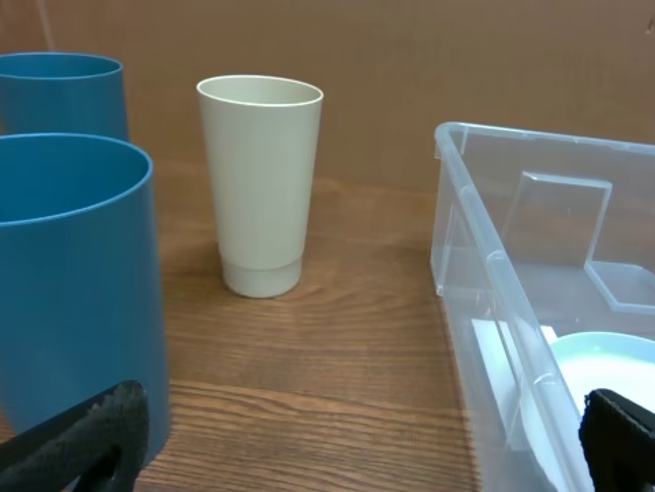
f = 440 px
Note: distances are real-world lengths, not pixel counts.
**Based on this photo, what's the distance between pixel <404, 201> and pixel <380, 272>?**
17 centimetres

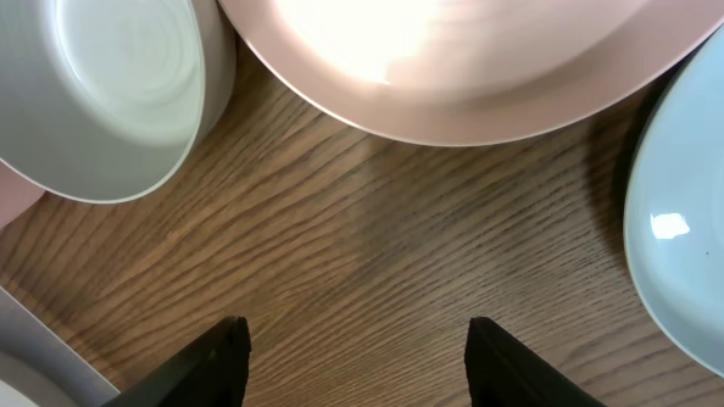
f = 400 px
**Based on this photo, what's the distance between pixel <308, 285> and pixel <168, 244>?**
8 centimetres

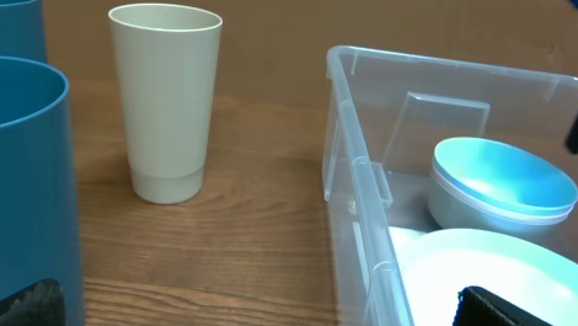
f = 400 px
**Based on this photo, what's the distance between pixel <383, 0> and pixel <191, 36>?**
35 centimetres

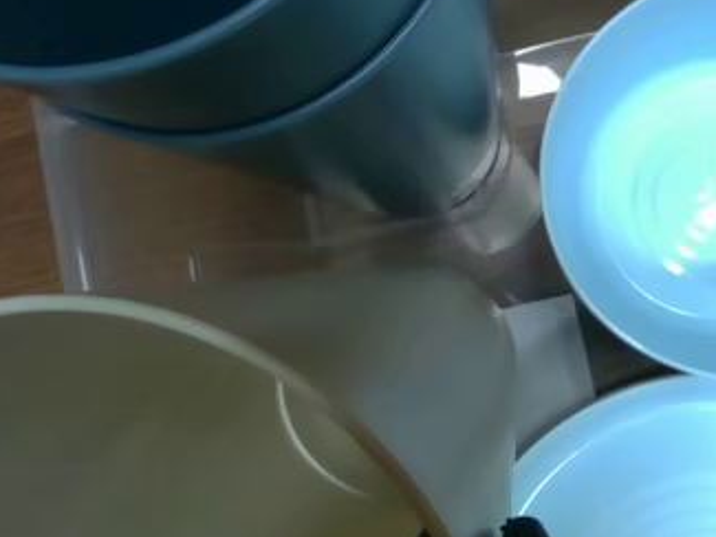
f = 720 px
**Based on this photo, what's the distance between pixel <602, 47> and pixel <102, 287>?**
23 centimetres

